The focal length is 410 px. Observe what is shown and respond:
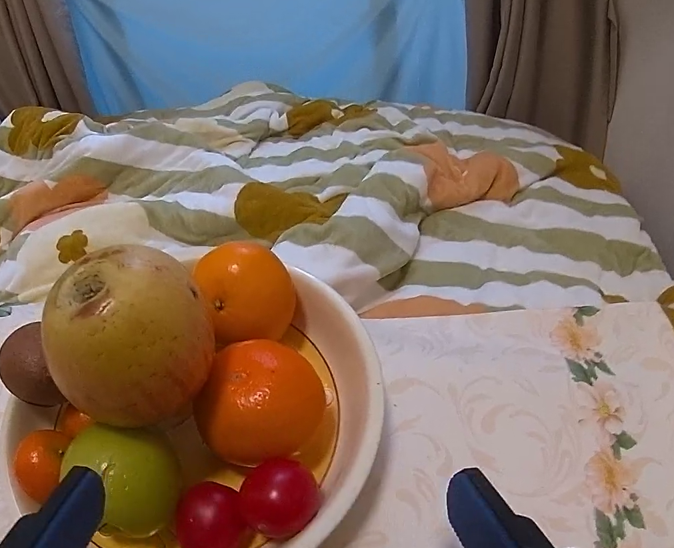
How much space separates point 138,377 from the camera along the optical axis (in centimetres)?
12.1

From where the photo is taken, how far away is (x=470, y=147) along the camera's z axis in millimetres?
873

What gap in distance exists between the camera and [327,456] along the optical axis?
176mm

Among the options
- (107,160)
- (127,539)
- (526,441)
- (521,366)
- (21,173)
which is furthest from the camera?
(21,173)

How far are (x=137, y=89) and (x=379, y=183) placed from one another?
117.7 centimetres

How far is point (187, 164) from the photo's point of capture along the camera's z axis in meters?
0.779

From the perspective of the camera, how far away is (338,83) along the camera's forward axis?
129.3cm

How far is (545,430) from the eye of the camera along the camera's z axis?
0.190 metres

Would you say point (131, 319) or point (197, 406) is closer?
point (131, 319)

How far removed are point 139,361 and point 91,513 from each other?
0.053m

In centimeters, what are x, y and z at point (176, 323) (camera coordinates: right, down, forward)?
(-5.5, 1.6, 13.2)

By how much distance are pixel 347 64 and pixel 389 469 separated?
4.398 ft

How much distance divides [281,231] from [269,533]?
0.510 meters

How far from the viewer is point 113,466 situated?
124mm

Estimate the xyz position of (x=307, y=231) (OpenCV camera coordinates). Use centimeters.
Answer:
(-3.8, -5.7, 53.9)

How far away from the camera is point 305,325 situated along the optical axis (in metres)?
0.228

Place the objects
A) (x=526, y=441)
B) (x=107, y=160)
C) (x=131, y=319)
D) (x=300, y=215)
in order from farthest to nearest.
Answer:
(x=107, y=160) > (x=300, y=215) > (x=526, y=441) > (x=131, y=319)

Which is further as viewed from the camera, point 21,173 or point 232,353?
point 21,173

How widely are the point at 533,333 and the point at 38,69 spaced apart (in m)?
1.577

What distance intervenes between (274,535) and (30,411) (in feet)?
0.517

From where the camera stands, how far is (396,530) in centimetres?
15.5

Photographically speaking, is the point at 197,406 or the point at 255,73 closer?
the point at 197,406

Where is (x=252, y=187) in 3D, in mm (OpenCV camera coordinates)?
(-132, -143, 648)
